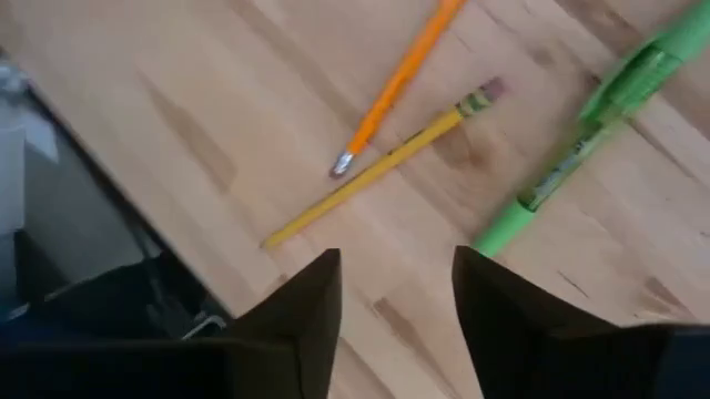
[INFO] fingertip centering move for the green pen: 3.2 in right; 1.9 in up
[INFO] fingertips → the yellow pencil @ (477,101): 3.2 in
[INFO] gripper-frame offset to the orange pencil @ (417,57): 0.5 in right; 2.3 in up; 2.8 in forward
[INFO] the green pen depth value: 4.8 in
